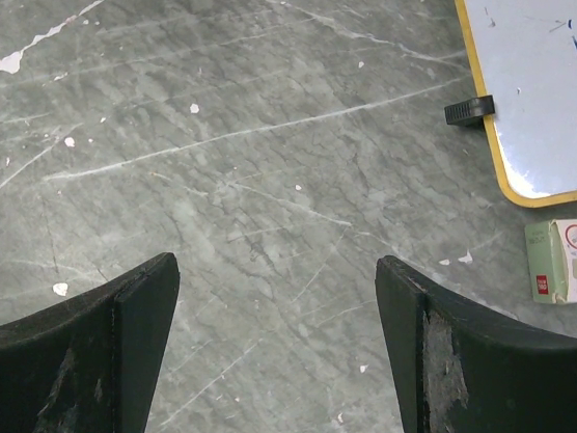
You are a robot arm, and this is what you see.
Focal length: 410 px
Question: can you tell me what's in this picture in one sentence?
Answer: two dark gripper fingers are open over a grey marbled surface, with part of a yellow-edged white board and a small pale green and white box at the right side.

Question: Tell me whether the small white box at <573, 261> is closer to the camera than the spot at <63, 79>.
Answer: yes

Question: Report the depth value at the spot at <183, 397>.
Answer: ~0.276 m

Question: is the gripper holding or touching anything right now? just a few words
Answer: nothing, it looks empty

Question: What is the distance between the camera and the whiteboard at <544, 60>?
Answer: ~0.263 m

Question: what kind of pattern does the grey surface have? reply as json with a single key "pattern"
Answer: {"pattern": "marble-like, with pale veins and white specks"}

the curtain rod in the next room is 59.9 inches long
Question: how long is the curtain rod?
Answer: the curtain rod is 59.9 inches long.

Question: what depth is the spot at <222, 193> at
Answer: ~0.296 m

